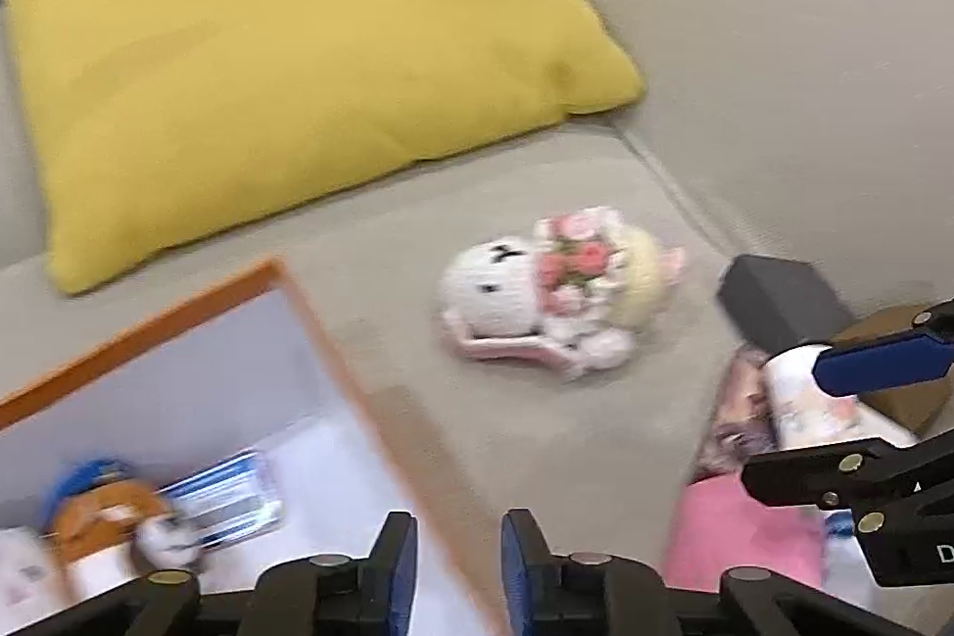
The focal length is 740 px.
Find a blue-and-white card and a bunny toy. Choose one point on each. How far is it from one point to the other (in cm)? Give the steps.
Blue-and-white card: pixel (230, 495), depth: about 33.1 cm
Bunny toy: pixel (553, 294), depth: about 36.1 cm
Offset across the image: about 18.2 cm
Depth offset = 36.1 - 33.1 = 3.0 cm
Distance = sqrt(offset across the image^2 + depth offset^2) = sqrt(18.2^2 + 3.0^2) = 18.4 cm
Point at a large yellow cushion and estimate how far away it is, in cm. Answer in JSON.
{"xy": [274, 24], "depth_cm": 42.7}
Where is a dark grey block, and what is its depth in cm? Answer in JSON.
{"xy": [779, 299], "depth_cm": 38.6}
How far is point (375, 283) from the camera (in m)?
0.436
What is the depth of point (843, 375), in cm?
20.3
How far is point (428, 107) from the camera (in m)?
0.465
